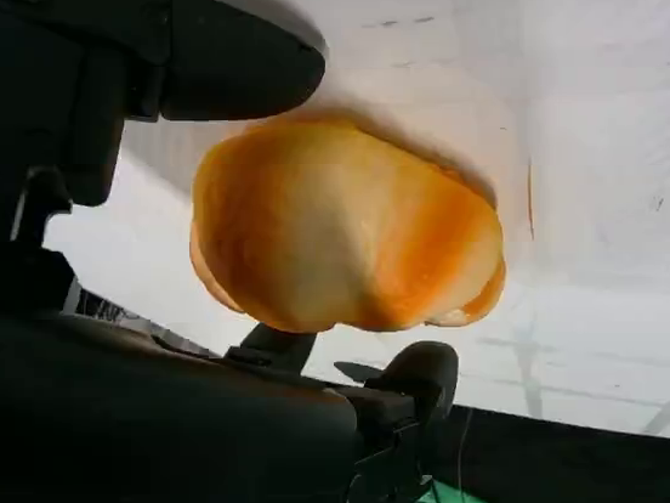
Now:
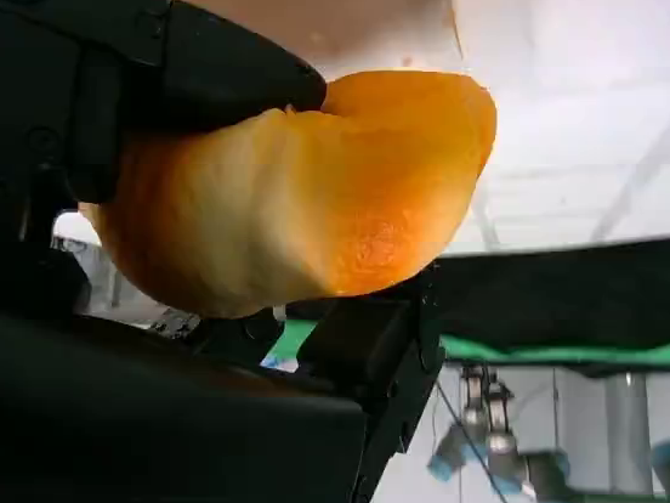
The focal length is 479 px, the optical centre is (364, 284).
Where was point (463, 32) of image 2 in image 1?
[537, 216]
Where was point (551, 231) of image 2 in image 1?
[601, 411]
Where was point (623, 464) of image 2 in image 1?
out of view
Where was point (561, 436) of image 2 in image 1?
out of view
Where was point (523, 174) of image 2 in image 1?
[578, 351]
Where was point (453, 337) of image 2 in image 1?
[477, 496]
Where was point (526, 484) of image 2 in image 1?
out of view
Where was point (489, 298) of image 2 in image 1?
[523, 462]
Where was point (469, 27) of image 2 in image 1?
[544, 213]
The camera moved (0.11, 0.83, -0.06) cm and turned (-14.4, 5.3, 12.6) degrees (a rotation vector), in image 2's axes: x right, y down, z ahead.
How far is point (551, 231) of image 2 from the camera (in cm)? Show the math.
Match in image 1: (601, 411)
Lens distortion: small
With the camera's turn undone = (601, 411) rotated by (14.4, -5.3, -12.6) degrees = (552, 240)
Parallax in y = 240 - 231 = 9 px, too small to triangulate
Depth by eye ≈ 38.2 cm
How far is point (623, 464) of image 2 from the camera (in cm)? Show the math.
Match in image 1: out of view, so can't triangulate
Depth by eye ≈ 140.6 cm
